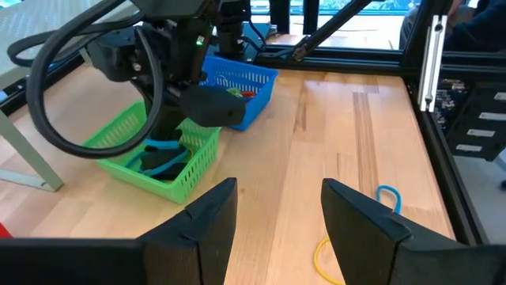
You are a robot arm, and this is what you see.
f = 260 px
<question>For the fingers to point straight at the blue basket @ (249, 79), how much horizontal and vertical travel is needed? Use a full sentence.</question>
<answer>In its own frame, the gripper should go toward the blue basket @ (249, 79) by 2.2 cm to the left and 1.0 cm up.</answer>
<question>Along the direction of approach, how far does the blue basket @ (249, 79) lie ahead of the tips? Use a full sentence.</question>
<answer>The approach-axis offset between the TCP and the blue basket @ (249, 79) is 36.8 cm.</answer>
